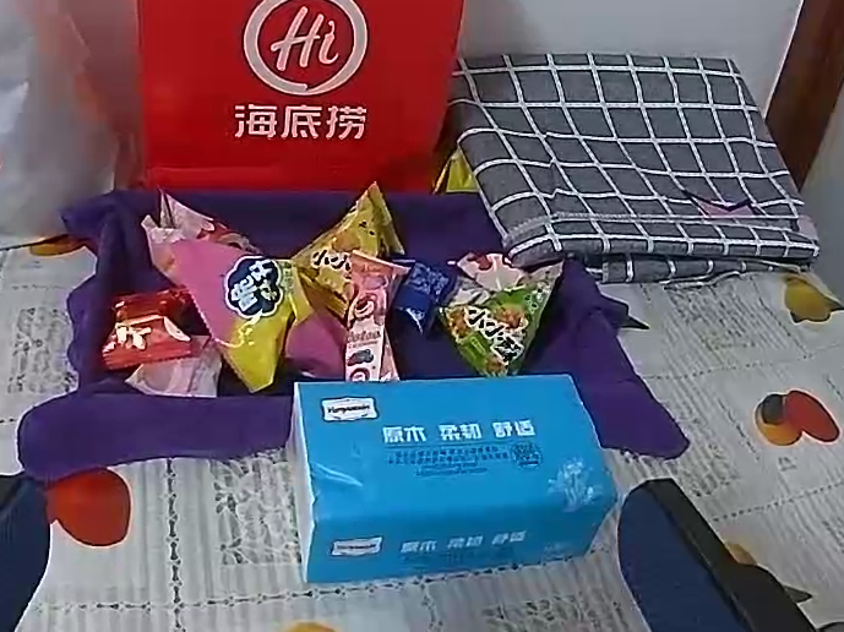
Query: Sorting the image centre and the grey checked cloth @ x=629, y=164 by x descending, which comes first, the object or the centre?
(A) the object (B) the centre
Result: A
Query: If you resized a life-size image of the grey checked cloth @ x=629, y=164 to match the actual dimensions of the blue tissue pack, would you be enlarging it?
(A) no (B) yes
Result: A
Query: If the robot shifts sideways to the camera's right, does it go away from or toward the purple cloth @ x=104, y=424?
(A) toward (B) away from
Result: B
